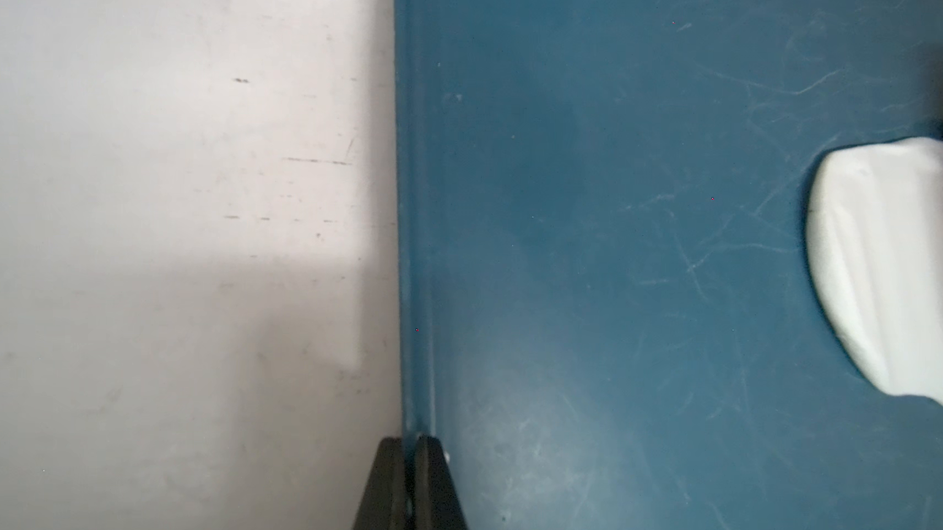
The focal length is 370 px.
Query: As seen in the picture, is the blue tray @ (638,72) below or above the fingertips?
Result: above
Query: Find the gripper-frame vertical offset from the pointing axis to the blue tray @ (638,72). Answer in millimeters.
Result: 80 up
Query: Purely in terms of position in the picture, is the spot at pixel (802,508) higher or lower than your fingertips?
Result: lower
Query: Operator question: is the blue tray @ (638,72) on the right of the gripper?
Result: yes
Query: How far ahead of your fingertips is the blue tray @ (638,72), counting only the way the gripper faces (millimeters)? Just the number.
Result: 63
